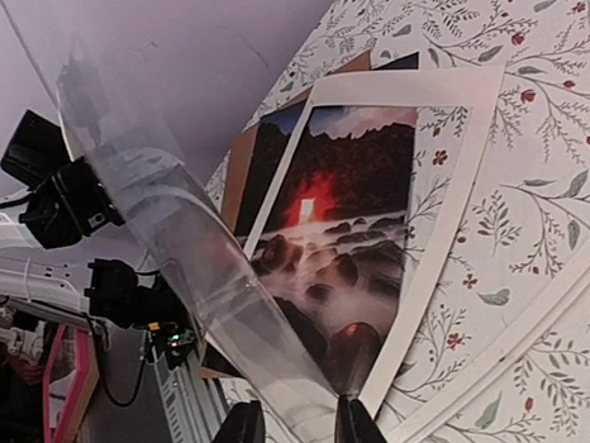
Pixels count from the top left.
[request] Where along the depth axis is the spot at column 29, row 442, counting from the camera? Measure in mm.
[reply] 2461 millimeters.
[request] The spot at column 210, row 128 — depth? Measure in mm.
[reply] 769 millimeters.
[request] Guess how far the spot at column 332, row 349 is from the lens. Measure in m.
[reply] 0.413 meters.
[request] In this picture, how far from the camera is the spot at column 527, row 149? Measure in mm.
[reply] 329 millimeters.
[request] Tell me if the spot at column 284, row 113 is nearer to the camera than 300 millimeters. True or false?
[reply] False.
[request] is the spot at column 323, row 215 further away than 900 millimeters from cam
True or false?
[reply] False.
